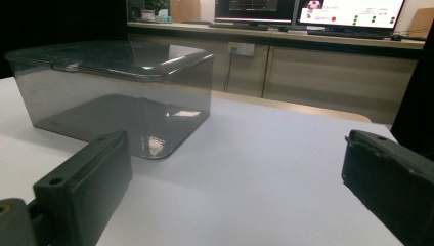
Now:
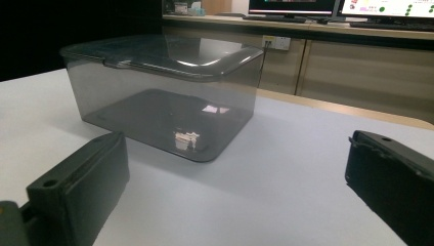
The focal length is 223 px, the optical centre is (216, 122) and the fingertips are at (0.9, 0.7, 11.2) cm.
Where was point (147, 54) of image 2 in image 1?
[98, 58]
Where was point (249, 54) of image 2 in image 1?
[199, 57]
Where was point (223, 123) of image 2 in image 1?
[175, 122]
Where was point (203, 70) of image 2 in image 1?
[151, 71]
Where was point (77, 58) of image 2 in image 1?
[23, 63]
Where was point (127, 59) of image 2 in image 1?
[75, 63]
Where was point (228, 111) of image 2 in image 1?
[180, 110]
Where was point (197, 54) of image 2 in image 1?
[147, 57]
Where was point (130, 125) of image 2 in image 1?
[85, 129]
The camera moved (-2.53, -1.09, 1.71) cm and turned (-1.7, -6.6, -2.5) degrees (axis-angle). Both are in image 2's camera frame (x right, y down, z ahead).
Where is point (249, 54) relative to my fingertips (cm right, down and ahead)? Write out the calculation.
Match in image 1: (199, 57)
Lens distortion: small
With the camera's turn undone = (199, 57) rotated by (1.7, 6.6, 2.5) degrees = (228, 50)
Shift in x = 228 - 249 = -21 px
Pixels from centre = 228 - 216 = 12 px
Depth = (focal length × move right - pixels from centre × move ahead) / shift = (223 × (-2.53) - 12 × 1.71) / (-21) = (-564.19 - 20.52) / (-21) = -584.71 / (-21) = 27.8 cm
Right of the camera = (x - centre x) × depth / focal length = (249 - 216) × 27.8 / 223 = 4.1 cm
Down from the camera = (y - centre y) × depth / focal length = (54 - 122) × 27.8 / 223 = -8.5 cm
Offset = (right, down, depth) - fingertips = (4.1, -8.5, 27.8) - (0.9, 0.7, 11.2) = (3.2, -9.2, 16.6) cm
Would the fingertips close on that exact spot? no
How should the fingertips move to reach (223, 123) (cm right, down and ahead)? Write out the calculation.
Match in image 1: (175, 122)
Lens distortion: small
With the camera's turn undone = (175, 122) rotated by (1.7, 6.6, 2.5) degrees = (201, 114)
Shift in x = 201 - 223 = -22 px
Pixels from centre = 201 - 216 = -15 px
Depth = (focal length × move right - pixels from centre × move ahead) / shift = (223 × (-2.53) - (-15) × 1.71) / (-22) = (-564.19 - (-25.65)) / (-22) = -538.54 / (-22) = 24.5 cm
Right of the camera = (x - centre x) × depth / focal length = (223 - 216) × 24.5 / 223 = 0.8 cm
Down from the camera = (y - centre y) × depth / focal length = (123 - 122) × 24.5 / 223 = 0.1 cm
Offset = (right, down, depth) - fingertips = (0.8, 0.1, 24.5) - (0.9, 0.7, 11.2) = (-0.1, -0.6, 13.3) cm
Would the fingertips close on that exact spot? no
